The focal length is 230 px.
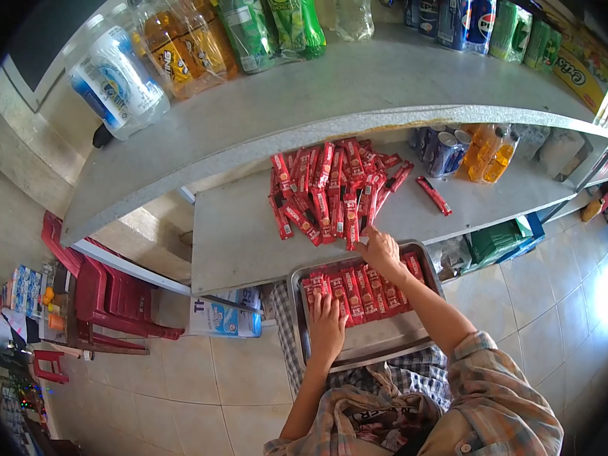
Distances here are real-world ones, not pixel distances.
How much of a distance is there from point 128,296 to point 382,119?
43.09 inches

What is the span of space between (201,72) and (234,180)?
480 millimetres

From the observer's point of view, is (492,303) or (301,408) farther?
(492,303)

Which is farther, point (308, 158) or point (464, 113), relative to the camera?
point (308, 158)

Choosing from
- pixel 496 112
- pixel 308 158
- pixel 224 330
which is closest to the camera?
pixel 496 112

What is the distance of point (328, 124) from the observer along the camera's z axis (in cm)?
19.6

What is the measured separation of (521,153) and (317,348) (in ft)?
3.233

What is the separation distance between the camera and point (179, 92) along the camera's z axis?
273 millimetres

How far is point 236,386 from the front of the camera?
92.4 cm

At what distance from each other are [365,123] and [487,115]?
155 mm

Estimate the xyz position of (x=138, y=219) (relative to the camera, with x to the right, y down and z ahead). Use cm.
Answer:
(-60.1, -4.3, 69.2)

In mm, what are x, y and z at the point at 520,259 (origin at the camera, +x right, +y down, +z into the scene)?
(1226, 151, 887)

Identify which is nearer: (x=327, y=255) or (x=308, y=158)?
(x=327, y=255)

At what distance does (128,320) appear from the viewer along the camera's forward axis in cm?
74.2

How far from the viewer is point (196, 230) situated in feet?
2.222

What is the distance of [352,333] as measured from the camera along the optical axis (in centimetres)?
48.1

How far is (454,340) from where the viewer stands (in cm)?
28.8

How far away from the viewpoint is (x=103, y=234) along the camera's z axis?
2.024 feet

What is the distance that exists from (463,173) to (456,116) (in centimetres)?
52.2

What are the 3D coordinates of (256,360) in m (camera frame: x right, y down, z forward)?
(-0.237, 0.639, 0.984)

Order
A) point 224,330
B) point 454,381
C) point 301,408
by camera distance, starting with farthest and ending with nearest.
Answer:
point 224,330 > point 301,408 > point 454,381

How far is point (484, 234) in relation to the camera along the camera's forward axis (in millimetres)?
724

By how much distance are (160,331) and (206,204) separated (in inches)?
28.64
